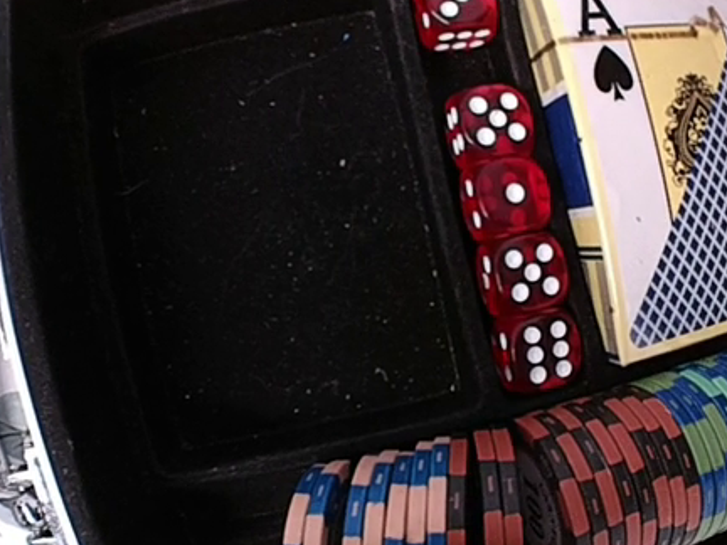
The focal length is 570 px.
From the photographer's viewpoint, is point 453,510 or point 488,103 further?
point 488,103

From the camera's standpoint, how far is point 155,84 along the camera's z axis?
124mm

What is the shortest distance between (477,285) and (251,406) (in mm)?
56

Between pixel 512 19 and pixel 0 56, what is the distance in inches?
4.26

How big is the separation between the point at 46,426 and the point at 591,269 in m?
0.112

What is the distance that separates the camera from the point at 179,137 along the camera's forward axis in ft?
0.409

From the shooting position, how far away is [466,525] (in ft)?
0.296

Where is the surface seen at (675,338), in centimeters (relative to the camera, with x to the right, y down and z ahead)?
(6.7, 1.4, 11.0)

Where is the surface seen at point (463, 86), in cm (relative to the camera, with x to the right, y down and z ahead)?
(2.3, -4.3, 12.8)

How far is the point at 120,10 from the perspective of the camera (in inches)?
4.84

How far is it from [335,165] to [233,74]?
0.033 m

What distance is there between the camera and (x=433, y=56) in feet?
0.421

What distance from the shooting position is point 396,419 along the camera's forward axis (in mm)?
119

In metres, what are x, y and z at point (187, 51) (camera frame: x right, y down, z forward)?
(-0.042, -0.052, 0.125)

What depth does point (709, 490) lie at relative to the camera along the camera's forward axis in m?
0.090

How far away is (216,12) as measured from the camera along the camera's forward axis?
0.114m

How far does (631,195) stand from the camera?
10.9 centimetres

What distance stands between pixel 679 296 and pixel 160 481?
0.116 meters

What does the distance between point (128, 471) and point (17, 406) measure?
0.157ft

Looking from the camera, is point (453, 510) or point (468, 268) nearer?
point (453, 510)
